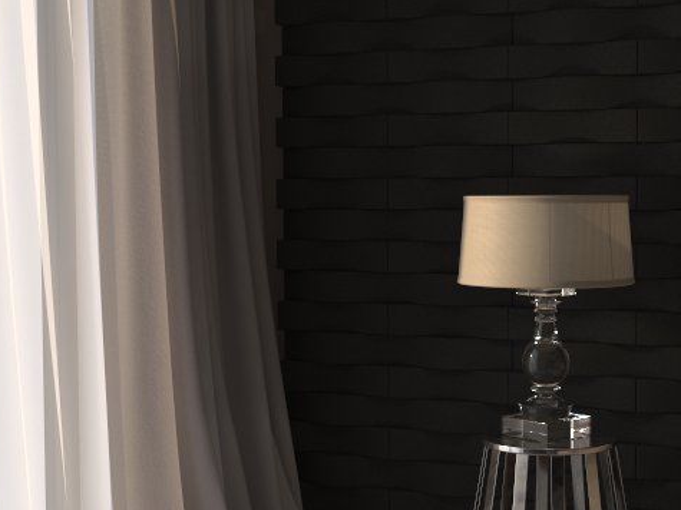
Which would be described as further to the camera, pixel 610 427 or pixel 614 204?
pixel 610 427

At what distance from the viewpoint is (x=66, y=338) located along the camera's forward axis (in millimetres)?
3230

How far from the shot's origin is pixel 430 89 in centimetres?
390

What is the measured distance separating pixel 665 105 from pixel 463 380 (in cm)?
105

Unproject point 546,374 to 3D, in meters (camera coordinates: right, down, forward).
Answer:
(0.53, 0.31, 3.23)

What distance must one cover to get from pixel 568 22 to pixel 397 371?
1.21m

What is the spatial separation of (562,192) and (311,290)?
897mm

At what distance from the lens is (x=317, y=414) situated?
13.6ft

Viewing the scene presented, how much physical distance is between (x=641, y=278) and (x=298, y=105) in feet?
4.11

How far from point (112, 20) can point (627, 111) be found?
1465 mm

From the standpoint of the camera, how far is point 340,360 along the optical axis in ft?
13.4

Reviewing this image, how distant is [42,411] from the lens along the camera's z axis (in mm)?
3079

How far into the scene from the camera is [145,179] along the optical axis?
345 cm

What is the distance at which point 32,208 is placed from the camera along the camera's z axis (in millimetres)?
3008

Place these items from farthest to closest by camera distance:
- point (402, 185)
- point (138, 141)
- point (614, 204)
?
point (402, 185), point (138, 141), point (614, 204)

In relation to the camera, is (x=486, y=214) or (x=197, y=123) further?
(x=197, y=123)

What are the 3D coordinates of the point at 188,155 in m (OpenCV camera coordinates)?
(-0.43, -0.29, 3.68)

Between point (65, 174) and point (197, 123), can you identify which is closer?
point (65, 174)

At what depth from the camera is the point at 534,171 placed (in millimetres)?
3792

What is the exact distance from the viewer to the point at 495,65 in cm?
381

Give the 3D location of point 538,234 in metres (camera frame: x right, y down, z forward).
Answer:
(0.48, -0.05, 3.06)

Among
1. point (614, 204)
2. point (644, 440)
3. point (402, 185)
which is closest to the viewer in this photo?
point (614, 204)

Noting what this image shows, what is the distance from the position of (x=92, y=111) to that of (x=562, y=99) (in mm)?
1353
